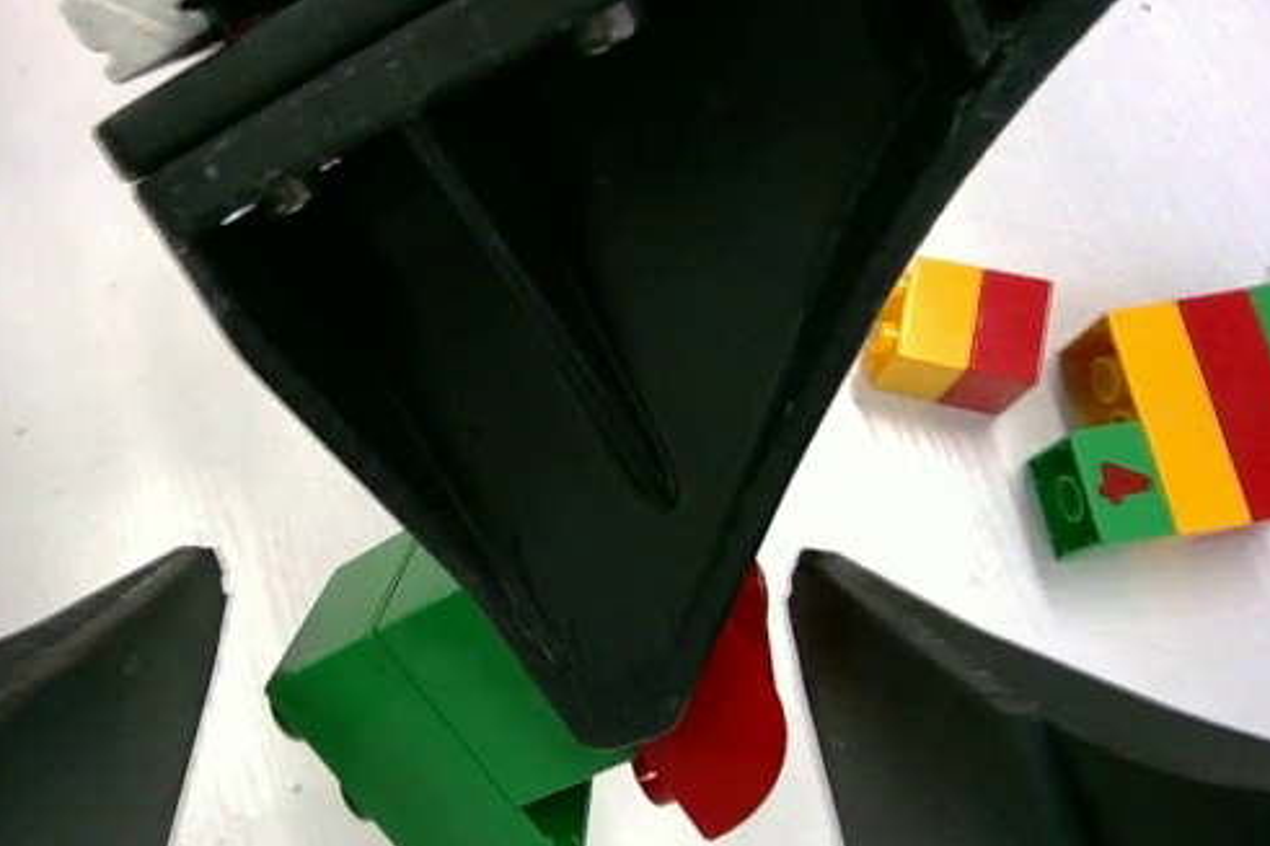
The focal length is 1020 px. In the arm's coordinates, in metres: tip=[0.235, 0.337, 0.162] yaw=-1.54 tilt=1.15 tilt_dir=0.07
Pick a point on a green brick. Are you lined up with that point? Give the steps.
Green brick: at (433, 730)
Going straight down, the gripper lands at: (500, 570)
Gap right in the picture ≈ -0.008 m
Gap up in the picture ≈ -0.023 m
Picture right, in the arm's axes = (cos(yaw), sin(yaw)) = (cos(-1.54), sin(-1.54)) = (0.031, -1.000)
Picture up, in the arm's axes = (-sin(yaw), cos(yaw)) = (1.000, 0.031)
Move = gap right * picture right + gap up * picture up = -0.008 * (0.031, -1.000) + (-0.023) * (1.000, 0.031) = (-0.023, 0.007) m
Goal = tip + move = (0.235, 0.337) + (-0.023, 0.007) = (0.212, 0.344) m
Distance to move = sqrt((-0.023)^2 + 0.007^2) = 0.024 m
Lined up (within 0.02 m)? 0.024 >= 0.02, so no
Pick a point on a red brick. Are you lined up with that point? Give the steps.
Red brick: at (722, 730)
Going straight down, the gripper lands at: (500, 570)
Gap right in the picture ≈ 0.029 m
Gap up in the picture ≈ -0.023 m
Picture right, in the arm's axes = (cos(yaw), sin(yaw)) = (cos(-1.54), sin(-1.54)) = (0.031, -1.000)
Picture up, in the arm's axes = (-sin(yaw), cos(yaw)) = (1.000, 0.031)
Move = gap right * picture right + gap up * picture up = 0.029 * (0.031, -1.000) + (-0.023) * (1.000, 0.031) = (-0.022, -0.030) m
Goal = tip + move = (0.235, 0.337) + (-0.022, -0.030) = (0.213, 0.307) m
Distance to move = sqrt((-0.022)^2 + (-0.030)^2) = 0.037 m
Lined up (within 0.02 m)? 0.037 >= 0.02, so no
